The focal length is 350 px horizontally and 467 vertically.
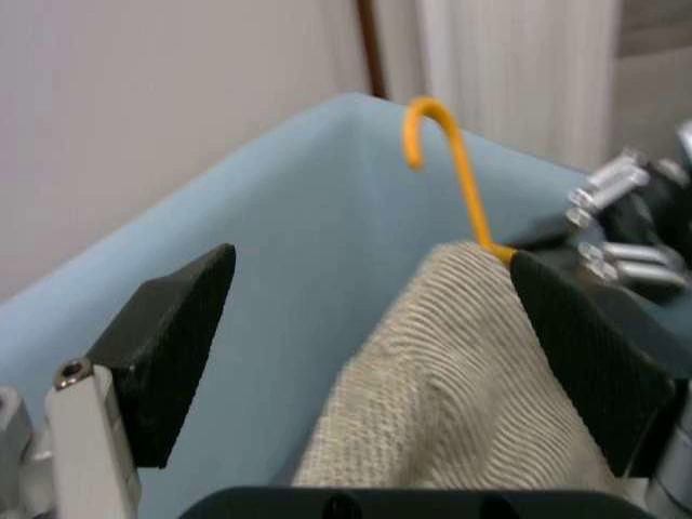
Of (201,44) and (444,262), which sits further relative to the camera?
(201,44)

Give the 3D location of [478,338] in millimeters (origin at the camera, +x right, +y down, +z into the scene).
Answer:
(87, 38, 223)

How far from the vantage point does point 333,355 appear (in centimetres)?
73.4

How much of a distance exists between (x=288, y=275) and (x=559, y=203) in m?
0.464

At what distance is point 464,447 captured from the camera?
20.2cm

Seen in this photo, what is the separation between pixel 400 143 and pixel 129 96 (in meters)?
0.474

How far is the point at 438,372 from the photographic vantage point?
0.202 m

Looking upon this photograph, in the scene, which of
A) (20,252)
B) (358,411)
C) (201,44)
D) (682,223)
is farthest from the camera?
(201,44)

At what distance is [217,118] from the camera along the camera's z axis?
2.232 feet

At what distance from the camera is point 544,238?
289 millimetres

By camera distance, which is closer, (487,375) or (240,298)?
(487,375)

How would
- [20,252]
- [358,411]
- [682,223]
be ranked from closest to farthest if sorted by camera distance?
[358,411] → [682,223] → [20,252]

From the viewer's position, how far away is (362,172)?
765mm

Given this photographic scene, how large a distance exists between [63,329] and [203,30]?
1.492ft

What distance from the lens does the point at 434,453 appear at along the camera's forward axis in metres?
0.195

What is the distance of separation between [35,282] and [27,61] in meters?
0.220

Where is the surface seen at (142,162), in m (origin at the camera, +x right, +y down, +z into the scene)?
(-0.329, -0.119, 0.577)

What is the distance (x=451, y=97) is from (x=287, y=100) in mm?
584

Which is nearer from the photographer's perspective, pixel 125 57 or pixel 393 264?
pixel 125 57

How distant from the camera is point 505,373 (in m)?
0.226

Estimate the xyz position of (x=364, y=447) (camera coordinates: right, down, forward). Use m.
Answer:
(0.011, 0.070, 0.175)

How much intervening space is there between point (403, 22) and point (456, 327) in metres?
1.007

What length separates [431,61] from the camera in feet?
3.613
